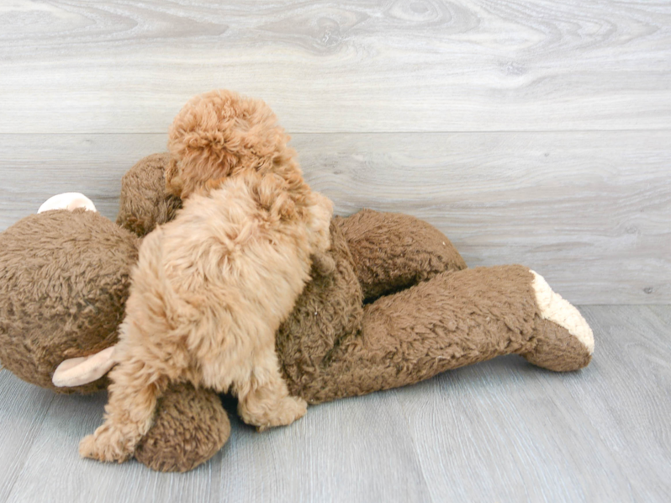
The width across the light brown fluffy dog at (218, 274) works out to 13cm.
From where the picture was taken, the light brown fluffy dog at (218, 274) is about 59cm away.
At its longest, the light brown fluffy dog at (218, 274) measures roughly 30cm.
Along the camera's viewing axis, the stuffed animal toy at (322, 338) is 68cm out.
